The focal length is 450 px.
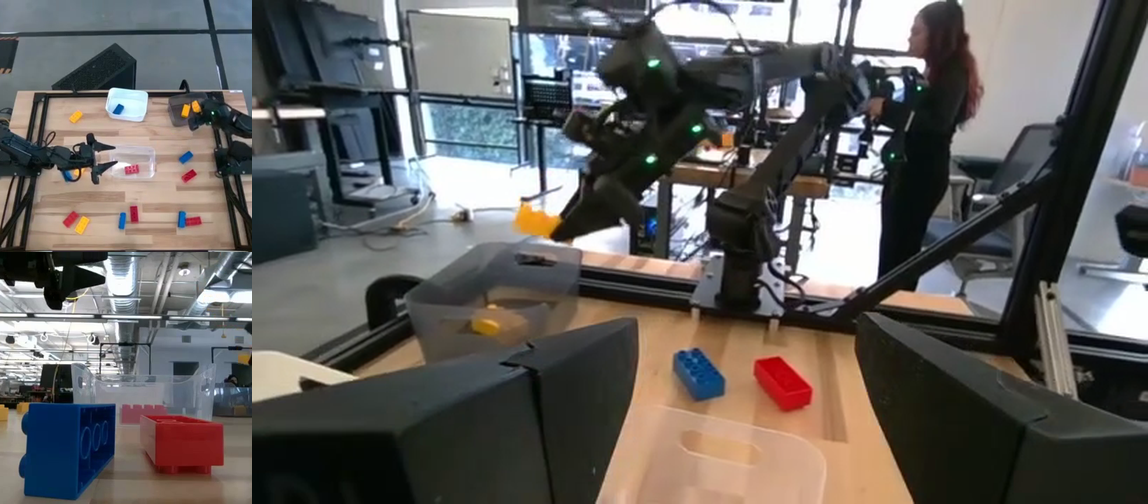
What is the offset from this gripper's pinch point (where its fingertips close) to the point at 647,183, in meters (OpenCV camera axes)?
(-0.071, -0.097, 0.375)

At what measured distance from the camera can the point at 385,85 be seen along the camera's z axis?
4147mm

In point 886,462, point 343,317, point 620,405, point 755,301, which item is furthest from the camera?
point 343,317

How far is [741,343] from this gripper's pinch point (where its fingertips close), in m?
0.474

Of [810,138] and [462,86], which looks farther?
[462,86]

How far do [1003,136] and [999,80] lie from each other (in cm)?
41.5

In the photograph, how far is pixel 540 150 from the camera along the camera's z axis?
4346mm

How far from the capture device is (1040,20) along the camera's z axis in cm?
318.1

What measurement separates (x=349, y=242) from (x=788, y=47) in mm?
3581

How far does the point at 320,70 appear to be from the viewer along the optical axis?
357.6cm

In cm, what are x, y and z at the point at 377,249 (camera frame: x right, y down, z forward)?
(-216.5, -3.9, 298.1)

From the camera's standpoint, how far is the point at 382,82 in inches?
161.98

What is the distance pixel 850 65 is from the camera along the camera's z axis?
2.095ft

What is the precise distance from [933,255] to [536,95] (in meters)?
3.970

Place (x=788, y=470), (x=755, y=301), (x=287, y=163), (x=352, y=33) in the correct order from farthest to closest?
1. (x=352, y=33)
2. (x=287, y=163)
3. (x=755, y=301)
4. (x=788, y=470)

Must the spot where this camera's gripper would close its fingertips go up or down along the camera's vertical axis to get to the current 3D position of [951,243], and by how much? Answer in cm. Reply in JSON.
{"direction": "up", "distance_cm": 3.3}

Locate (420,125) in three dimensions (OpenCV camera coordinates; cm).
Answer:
(-292.9, -134.7, 463.1)

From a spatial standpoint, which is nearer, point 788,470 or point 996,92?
point 788,470

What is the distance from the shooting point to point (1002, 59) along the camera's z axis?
328.1 centimetres

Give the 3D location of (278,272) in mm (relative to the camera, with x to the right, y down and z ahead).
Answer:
(-2448, 95, 2571)

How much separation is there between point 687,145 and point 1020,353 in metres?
0.501

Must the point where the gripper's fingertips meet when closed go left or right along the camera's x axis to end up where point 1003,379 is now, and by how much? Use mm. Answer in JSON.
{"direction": "right", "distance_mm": 37}

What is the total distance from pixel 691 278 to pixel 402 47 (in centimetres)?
500.4

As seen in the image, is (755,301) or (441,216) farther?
(441,216)

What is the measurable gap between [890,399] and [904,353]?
1.2 cm

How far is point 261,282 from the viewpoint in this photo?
243.1 centimetres

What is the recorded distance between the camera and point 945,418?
7.3 centimetres
